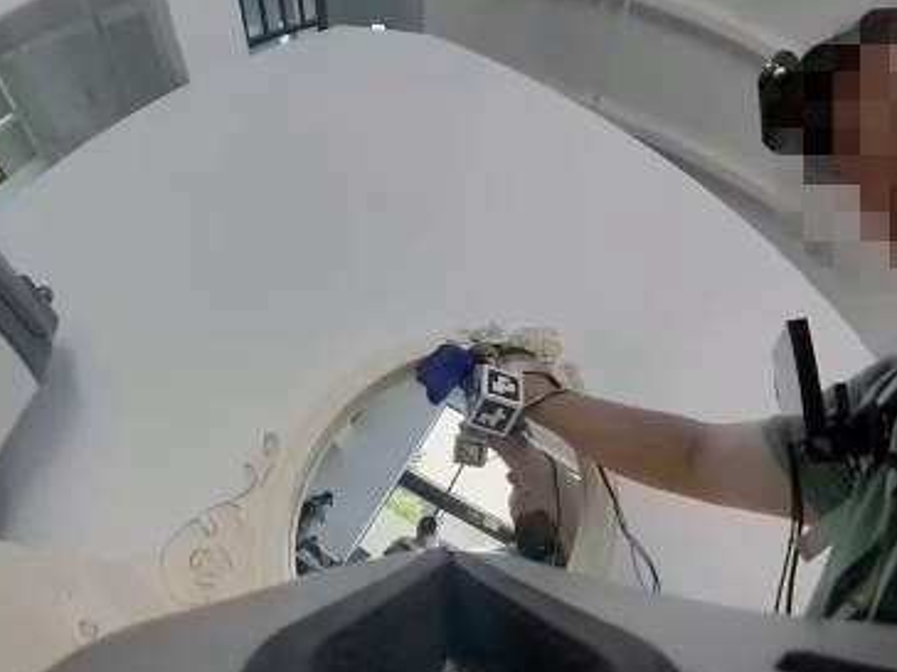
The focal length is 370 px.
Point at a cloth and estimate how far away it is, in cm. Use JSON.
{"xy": [442, 375], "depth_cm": 65.9}
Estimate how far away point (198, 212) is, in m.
0.912
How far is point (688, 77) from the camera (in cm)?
323.3
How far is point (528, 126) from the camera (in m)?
1.321
